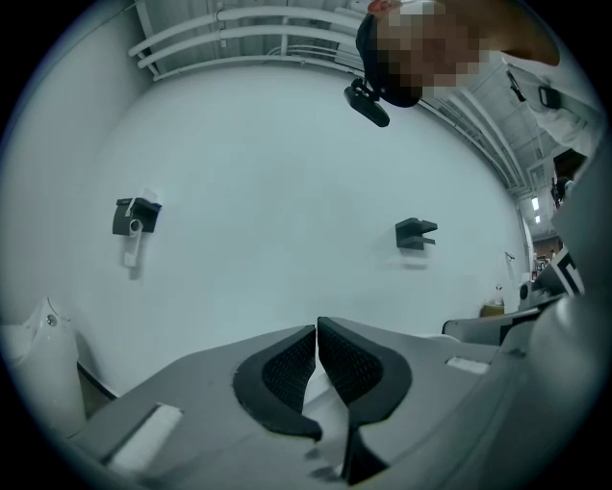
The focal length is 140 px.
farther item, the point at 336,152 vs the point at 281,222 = point at 336,152
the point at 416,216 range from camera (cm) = 56.8
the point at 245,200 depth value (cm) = 46.4
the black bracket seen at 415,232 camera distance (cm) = 52.3
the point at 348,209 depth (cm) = 51.5
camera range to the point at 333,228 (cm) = 49.1
